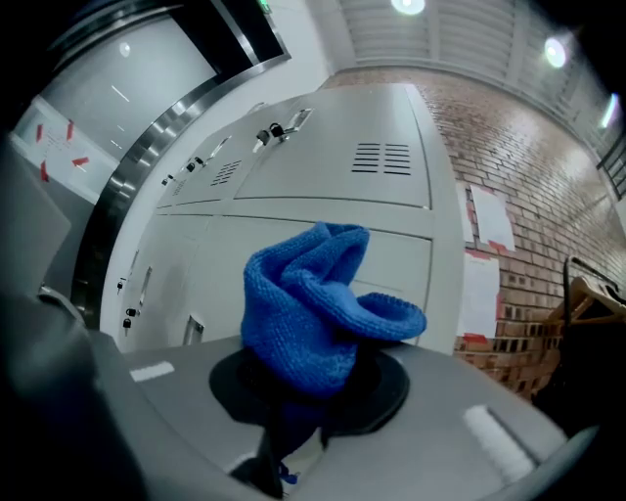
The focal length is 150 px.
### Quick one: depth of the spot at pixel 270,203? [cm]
Depth: 17.8 centimetres.

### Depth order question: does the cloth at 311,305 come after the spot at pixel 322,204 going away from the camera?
no

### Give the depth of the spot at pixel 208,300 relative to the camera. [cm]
I'd estimate 15.3 centimetres.

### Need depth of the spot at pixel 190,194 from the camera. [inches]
The depth is 11.8 inches.

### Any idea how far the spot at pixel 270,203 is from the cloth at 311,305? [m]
Roughly 0.154 metres in a straight line.

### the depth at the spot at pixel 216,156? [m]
Close to 0.340 metres.

